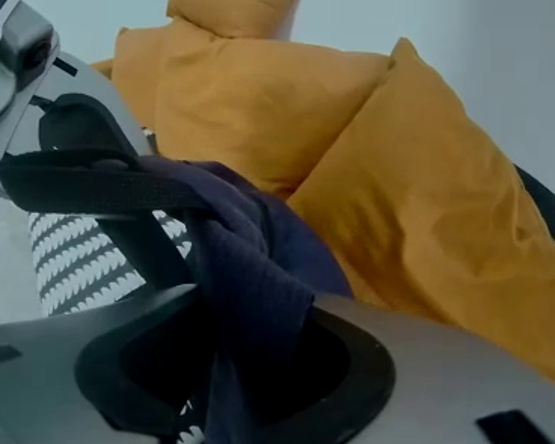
[INFO] d_depth(the point at (226, 61), the point at (395, 103)) (cm): 11.2
[INFO] far object the point at (77, 44) vs the point at (326, 24): point at (77, 44)
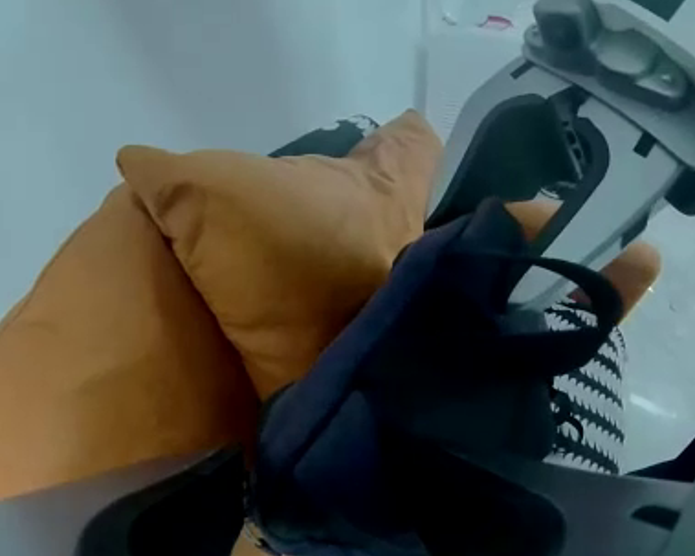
[INFO] d_depth(the point at (114, 103), the point at (198, 377)) (cm): 4.4
